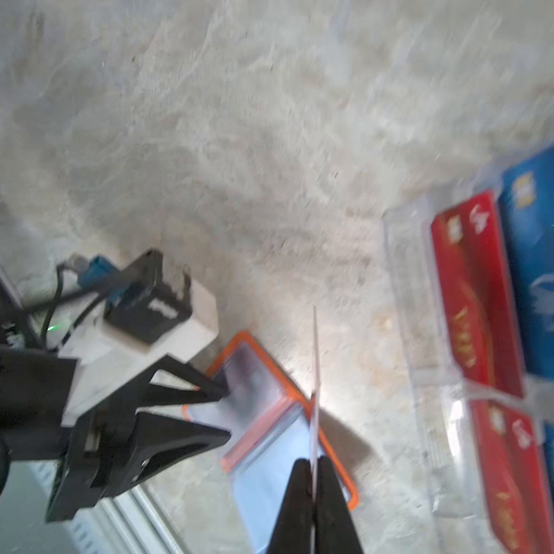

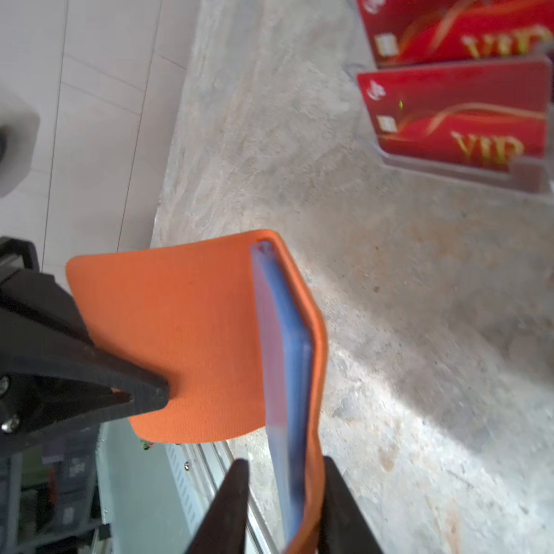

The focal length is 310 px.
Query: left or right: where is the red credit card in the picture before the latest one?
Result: right
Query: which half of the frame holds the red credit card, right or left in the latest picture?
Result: right
